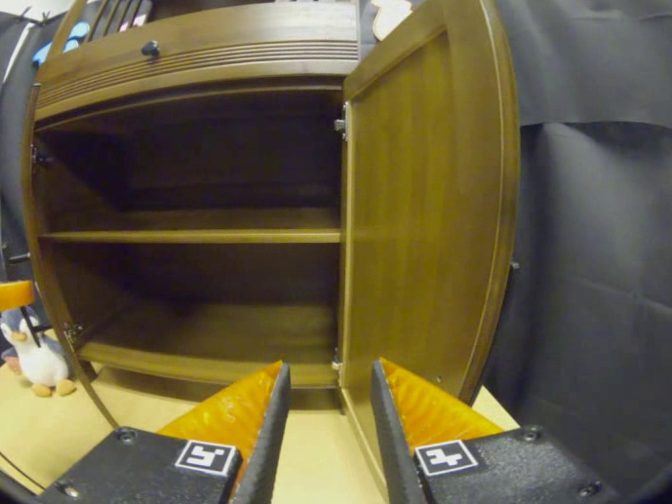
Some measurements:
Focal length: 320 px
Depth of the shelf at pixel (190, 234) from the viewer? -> 39.4 centimetres.
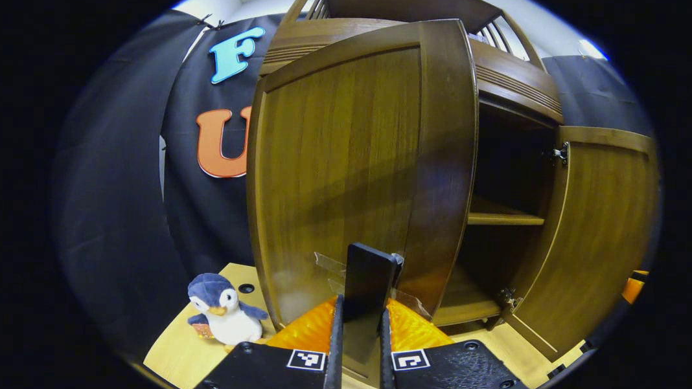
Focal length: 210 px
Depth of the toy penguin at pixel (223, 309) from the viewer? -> 26.3 centimetres.
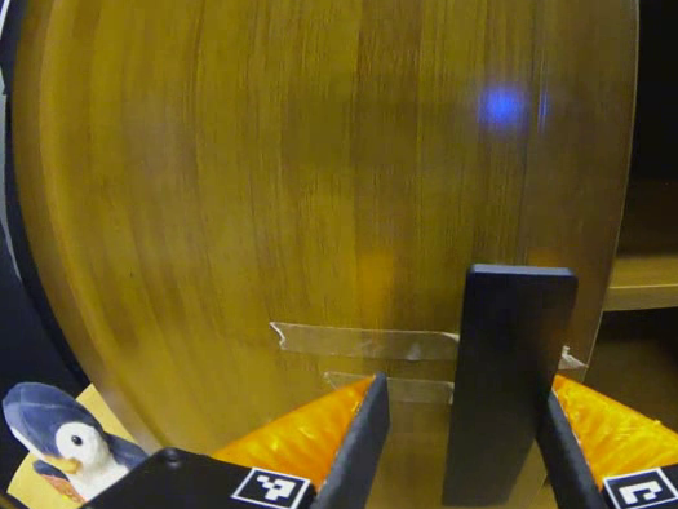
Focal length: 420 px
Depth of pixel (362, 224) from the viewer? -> 13.5 centimetres.
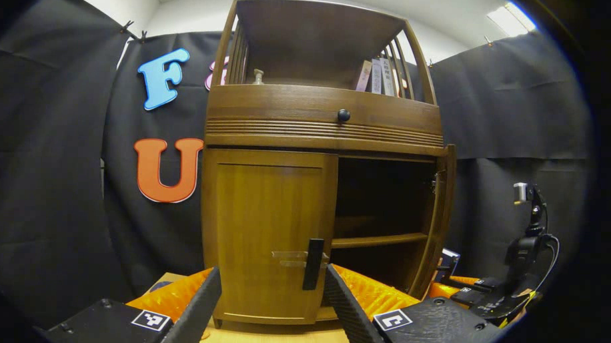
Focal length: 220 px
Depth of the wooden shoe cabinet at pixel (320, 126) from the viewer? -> 40.5 centimetres.
